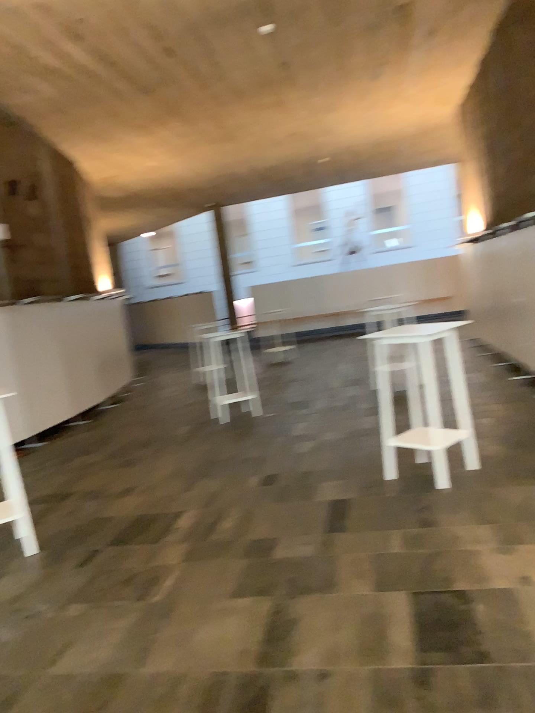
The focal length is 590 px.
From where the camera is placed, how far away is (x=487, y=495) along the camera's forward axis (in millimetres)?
4078

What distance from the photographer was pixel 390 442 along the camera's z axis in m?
4.79

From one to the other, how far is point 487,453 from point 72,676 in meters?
3.60

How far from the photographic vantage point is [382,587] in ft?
10.1

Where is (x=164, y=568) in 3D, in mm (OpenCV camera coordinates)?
(-633, 1366, 3660)

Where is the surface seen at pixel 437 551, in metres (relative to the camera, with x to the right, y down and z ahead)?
(0.98, 1.16, 3.37)

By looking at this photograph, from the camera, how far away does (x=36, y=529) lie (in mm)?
4668

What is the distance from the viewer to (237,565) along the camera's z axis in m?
3.56

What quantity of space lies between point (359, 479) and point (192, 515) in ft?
4.50

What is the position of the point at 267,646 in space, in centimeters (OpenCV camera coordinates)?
(1, 137, 270)

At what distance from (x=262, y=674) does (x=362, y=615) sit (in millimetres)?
586

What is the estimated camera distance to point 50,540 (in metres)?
4.38

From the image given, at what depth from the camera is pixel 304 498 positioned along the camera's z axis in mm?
4520

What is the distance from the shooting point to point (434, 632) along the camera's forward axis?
262cm

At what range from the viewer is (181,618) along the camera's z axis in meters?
3.05
